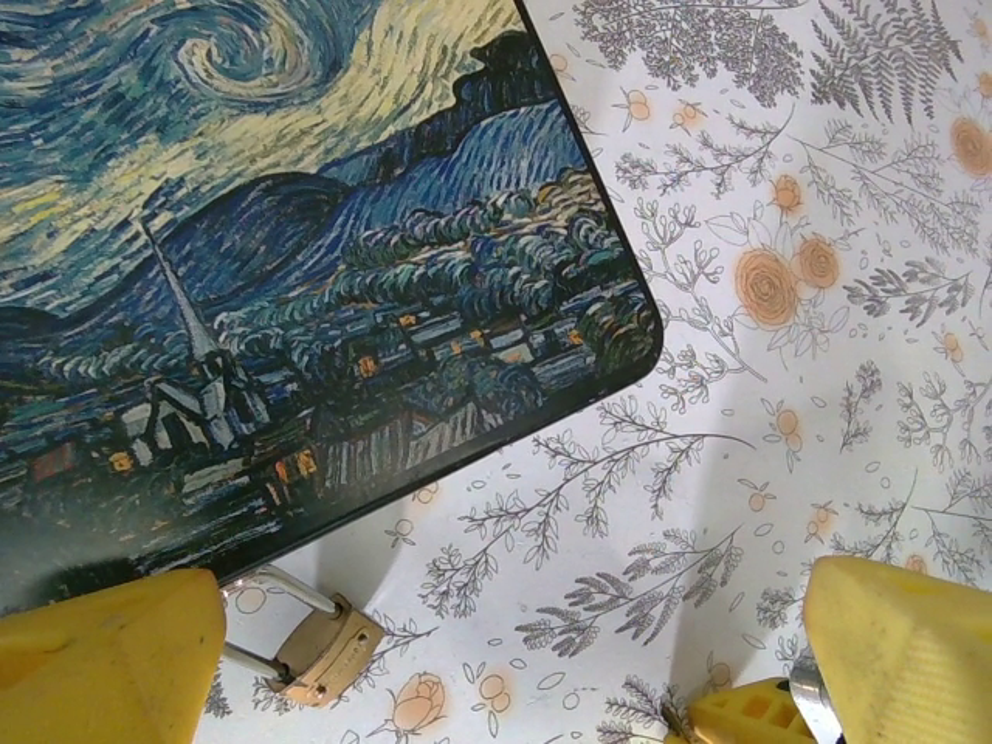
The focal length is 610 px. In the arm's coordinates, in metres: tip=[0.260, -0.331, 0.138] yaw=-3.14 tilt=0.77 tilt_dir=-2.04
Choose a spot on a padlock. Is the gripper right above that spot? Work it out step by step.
Padlock: pixel (329, 650)
Going straight down, the gripper lands at: (365, 548)
Error right in the picture ~ -0.014 m
Error up in the picture ~ -0.026 m
Picture right, in the arm's axes = (cos(yaw), sin(yaw)) = (cos(-3.14), sin(-3.14)) = (-1.000, -0.002)
Picture up, in the arm's axes = (-sin(yaw), cos(yaw)) = (0.002, -1.000)
Move = error right * picture right + error up * picture up = -0.014 * (-1.000, -0.002) + (-0.026) * (0.002, -1.000) = (0.014, 0.026) m
Goal = tip + move = (0.260, -0.331) + (0.014, 0.026) = (0.274, -0.305) m
Distance to move = sqrt(0.014**2 + 0.026**2) = 0.030 m
Lined up (within 0.02 m)? 0.030 >= 0.02, so no
